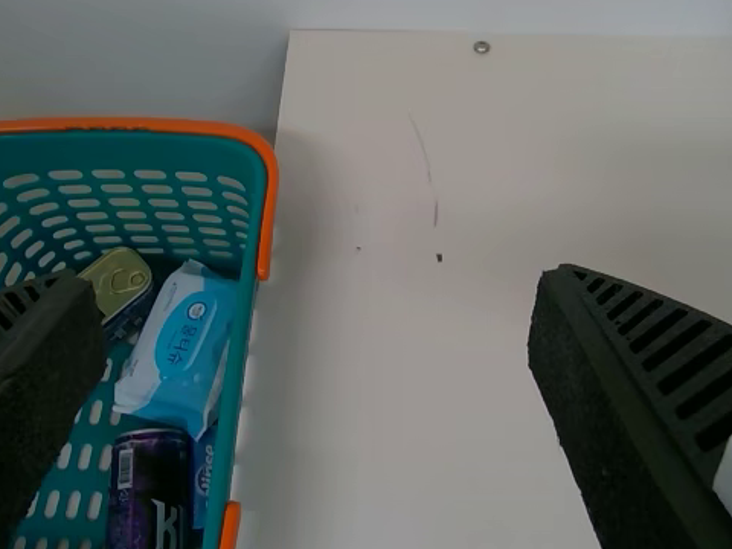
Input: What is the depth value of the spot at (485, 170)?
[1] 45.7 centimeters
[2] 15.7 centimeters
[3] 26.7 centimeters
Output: [1]
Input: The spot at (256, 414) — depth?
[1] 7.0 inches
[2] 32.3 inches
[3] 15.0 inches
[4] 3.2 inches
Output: [3]
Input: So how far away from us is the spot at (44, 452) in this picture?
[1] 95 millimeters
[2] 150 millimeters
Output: [1]
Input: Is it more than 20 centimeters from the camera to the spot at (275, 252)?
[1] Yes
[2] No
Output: [1]
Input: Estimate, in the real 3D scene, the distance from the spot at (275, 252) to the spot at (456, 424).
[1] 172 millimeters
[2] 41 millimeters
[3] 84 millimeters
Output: [1]
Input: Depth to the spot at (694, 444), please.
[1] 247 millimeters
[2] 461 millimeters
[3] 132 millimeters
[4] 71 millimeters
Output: [4]
